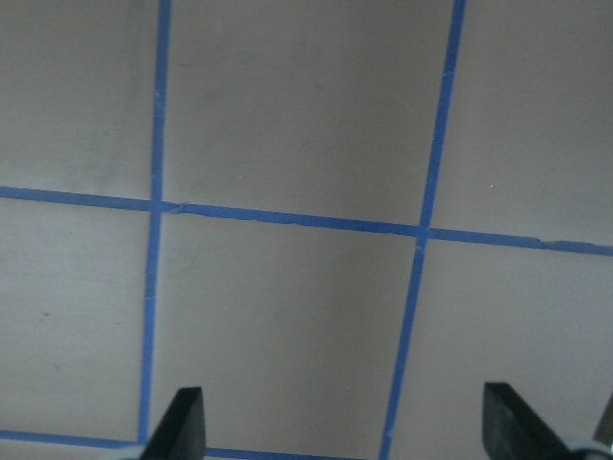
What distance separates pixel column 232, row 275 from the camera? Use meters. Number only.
0.399
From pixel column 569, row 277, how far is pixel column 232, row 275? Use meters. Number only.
0.295
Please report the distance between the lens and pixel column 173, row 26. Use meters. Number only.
0.354
